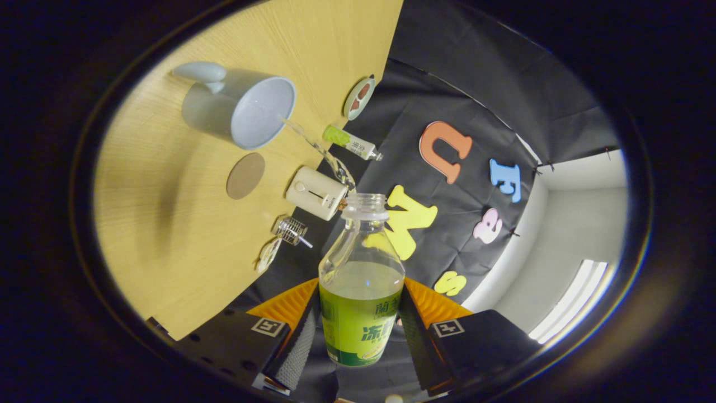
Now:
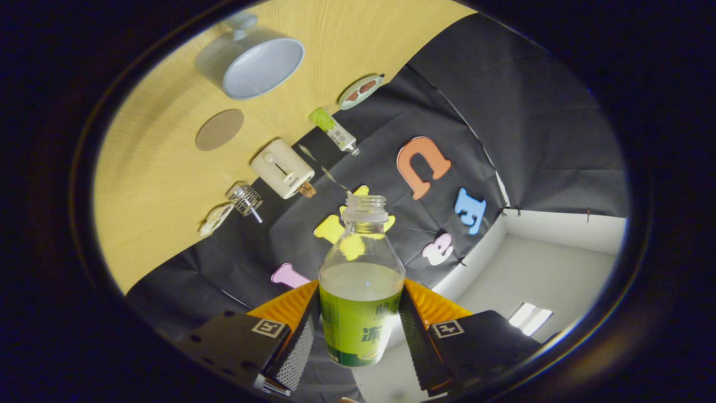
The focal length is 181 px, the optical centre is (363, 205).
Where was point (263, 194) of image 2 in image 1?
[306, 221]
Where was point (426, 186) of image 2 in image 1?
[456, 167]
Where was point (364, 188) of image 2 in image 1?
[399, 187]
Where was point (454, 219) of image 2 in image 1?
[494, 191]
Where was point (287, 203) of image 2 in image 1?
[331, 223]
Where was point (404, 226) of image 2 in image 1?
[448, 213]
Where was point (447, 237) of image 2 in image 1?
[493, 212]
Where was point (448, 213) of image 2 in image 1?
[487, 187]
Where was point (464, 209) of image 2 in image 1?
[500, 179]
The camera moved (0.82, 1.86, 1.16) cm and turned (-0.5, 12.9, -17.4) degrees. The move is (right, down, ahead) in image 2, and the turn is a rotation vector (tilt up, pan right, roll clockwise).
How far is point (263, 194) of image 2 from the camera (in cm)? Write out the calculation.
Same point in image 1: (306, 221)
Lens distortion: too large to triangulate
Depth by eye ≈ 70.6 cm
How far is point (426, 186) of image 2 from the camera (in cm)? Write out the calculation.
Same point in image 1: (456, 167)
Lens distortion: too large to triangulate
Depth by eye ≈ 92.1 cm
